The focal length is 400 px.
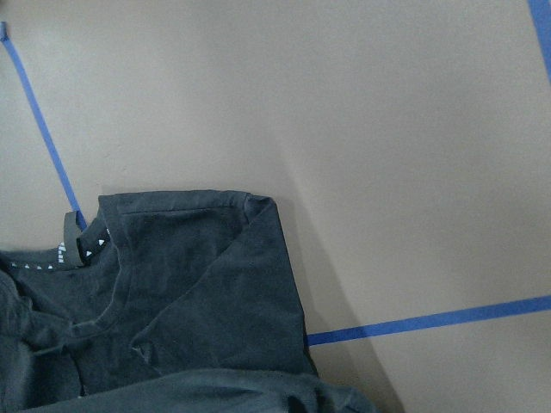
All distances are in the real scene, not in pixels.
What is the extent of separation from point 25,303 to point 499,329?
1.525 feet

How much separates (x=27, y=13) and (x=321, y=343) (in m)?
0.389

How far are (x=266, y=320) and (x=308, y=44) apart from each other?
0.699ft

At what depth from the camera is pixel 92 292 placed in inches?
15.92

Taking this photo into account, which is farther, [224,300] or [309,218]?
[224,300]

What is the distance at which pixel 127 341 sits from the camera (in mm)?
399

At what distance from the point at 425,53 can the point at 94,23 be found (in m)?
0.268

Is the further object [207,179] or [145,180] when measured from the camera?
[145,180]

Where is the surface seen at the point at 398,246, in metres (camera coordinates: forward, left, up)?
(0.281, -0.086, -0.029)

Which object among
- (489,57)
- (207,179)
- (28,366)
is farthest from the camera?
(28,366)

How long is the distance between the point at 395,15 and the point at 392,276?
6.89 inches

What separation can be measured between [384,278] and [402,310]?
27mm

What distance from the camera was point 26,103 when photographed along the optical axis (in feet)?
1.257

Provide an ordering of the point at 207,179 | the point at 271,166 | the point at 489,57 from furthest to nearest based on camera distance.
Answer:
the point at 207,179 > the point at 271,166 > the point at 489,57

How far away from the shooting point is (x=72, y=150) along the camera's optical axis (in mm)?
373

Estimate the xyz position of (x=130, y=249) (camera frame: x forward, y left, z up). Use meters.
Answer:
(0.366, 0.134, -0.040)

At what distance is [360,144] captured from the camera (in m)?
0.276

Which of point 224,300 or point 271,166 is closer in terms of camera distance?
point 271,166

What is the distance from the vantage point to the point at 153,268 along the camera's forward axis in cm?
36.3

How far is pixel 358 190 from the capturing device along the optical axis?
283 millimetres

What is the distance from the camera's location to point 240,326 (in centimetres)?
33.5

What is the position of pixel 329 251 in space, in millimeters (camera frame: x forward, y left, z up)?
(300, -40, -35)

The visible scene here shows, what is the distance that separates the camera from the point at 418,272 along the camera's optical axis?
0.279m
